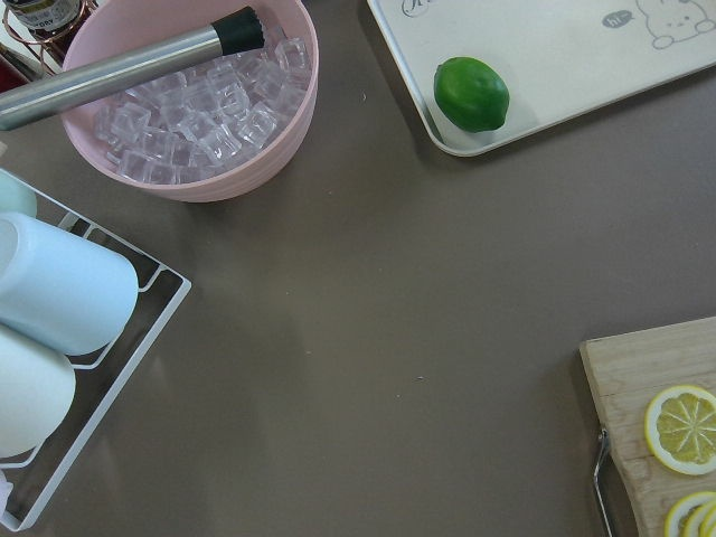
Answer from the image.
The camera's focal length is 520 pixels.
Point to a pink ice bowl, then give the depth in centimeters.

(189, 100), 40.5 cm

